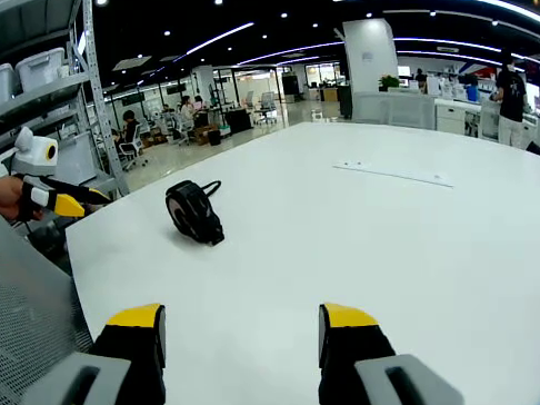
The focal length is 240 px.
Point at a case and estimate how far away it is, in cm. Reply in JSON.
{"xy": [193, 210], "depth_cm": 32.9}
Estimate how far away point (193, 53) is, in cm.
509.3
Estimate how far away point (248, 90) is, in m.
5.499
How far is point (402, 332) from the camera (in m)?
0.149
